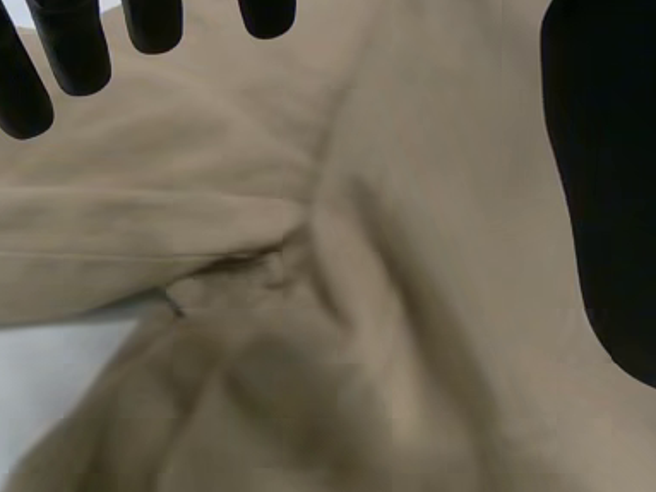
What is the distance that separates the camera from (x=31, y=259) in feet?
0.89

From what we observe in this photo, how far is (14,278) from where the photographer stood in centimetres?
26.9

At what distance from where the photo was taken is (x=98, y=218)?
277mm

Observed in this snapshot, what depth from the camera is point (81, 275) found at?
272 millimetres

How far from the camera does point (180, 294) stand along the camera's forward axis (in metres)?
0.27
